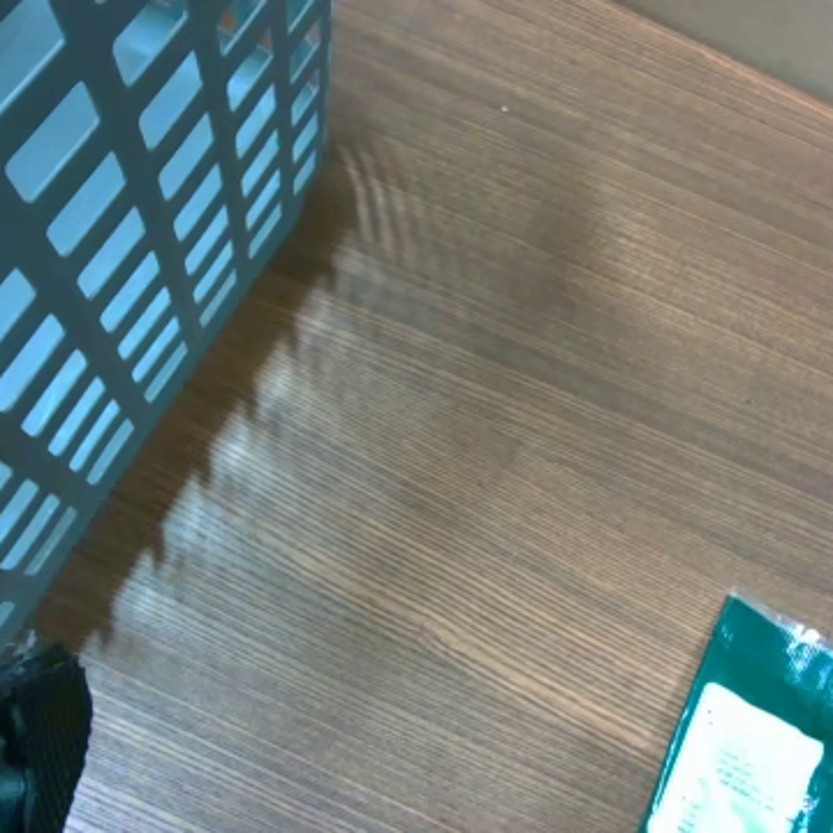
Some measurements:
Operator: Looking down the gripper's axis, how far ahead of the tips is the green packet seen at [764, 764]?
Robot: 13.9 centimeters
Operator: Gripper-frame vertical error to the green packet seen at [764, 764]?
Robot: down: 18.6 centimeters
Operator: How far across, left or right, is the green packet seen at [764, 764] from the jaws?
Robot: right: 11.5 centimeters
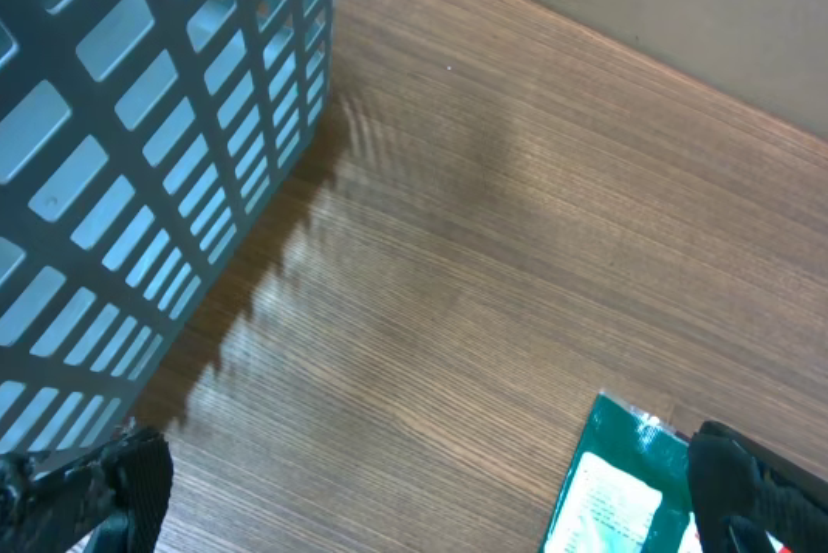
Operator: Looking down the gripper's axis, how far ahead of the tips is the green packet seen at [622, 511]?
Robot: 13.7 centimeters
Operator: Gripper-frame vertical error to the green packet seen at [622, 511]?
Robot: down: 18.7 centimeters
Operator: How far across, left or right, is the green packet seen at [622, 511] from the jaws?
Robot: right: 11.4 centimeters
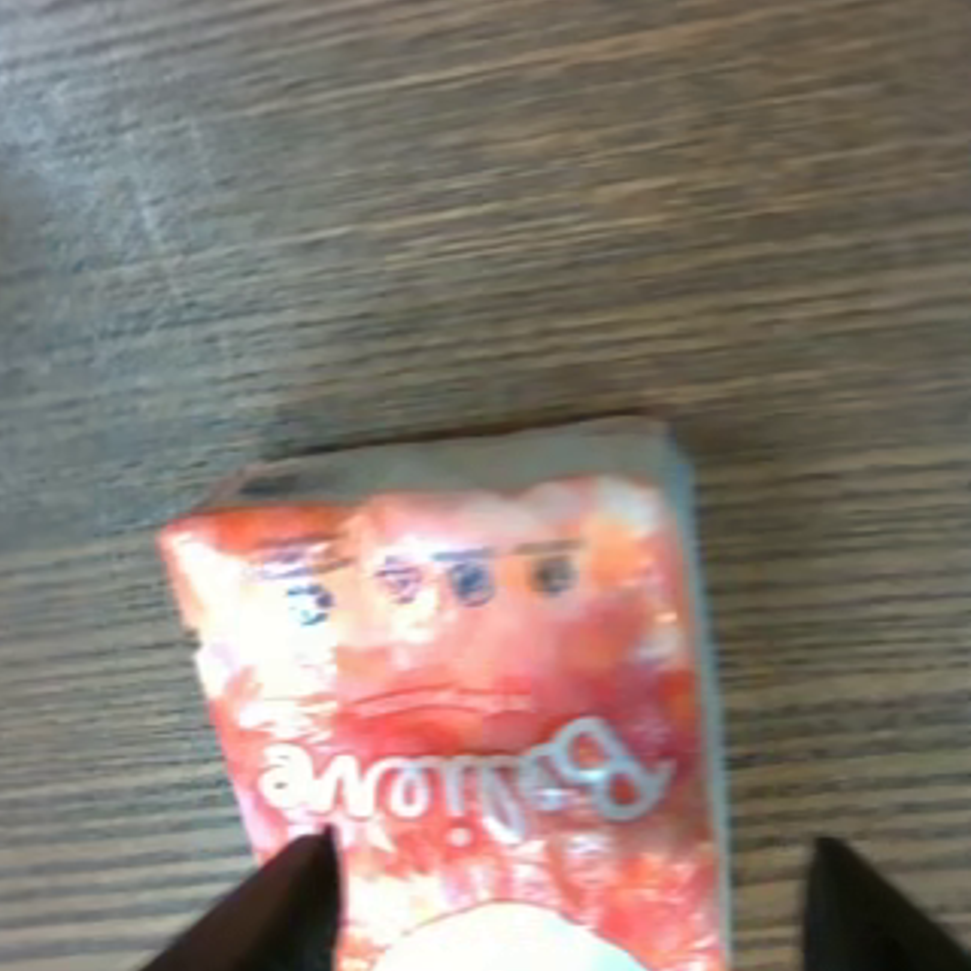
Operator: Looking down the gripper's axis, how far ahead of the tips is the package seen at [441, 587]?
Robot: 1.1 centimeters
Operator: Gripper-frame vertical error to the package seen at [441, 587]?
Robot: up: 2.6 centimeters
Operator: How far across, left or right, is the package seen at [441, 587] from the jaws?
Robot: left: 1.2 centimeters
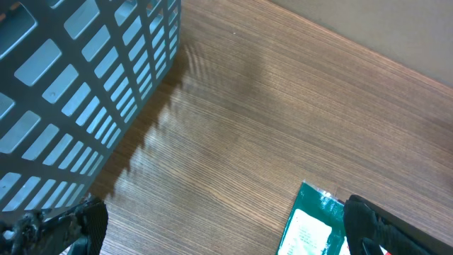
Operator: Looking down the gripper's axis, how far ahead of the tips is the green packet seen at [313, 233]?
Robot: 13.9 centimeters
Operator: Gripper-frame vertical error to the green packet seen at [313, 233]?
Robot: down: 18.5 centimeters
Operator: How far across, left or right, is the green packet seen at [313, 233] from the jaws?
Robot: right: 11.5 centimeters
